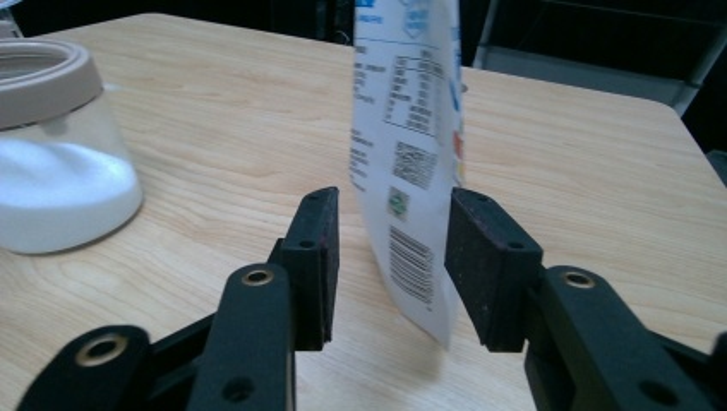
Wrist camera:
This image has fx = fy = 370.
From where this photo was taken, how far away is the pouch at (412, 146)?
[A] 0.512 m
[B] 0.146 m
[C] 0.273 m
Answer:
[B]
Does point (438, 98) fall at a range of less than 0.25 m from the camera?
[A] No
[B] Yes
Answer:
[B]
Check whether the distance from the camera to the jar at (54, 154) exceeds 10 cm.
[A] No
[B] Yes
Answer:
[B]
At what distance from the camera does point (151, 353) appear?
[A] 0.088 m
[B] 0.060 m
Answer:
[B]
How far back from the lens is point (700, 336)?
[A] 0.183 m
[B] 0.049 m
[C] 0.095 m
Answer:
[A]
